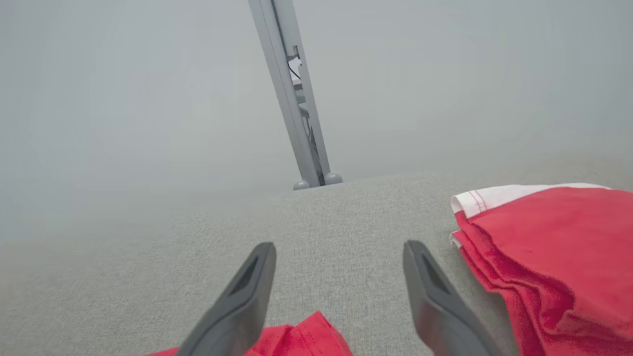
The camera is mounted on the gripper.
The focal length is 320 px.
point (x=94, y=218) depth from viewpoint = 0.833 m
point (x=164, y=319) depth estimate = 0.246 m
farthest of point (x=97, y=66) and point (x=405, y=200) = point (x=97, y=66)
point (x=164, y=319) / point (x=97, y=66) distance = 0.617 m
sensor-to-point (x=566, y=340) distance = 0.130 m
depth of point (x=15, y=151) = 0.761 m
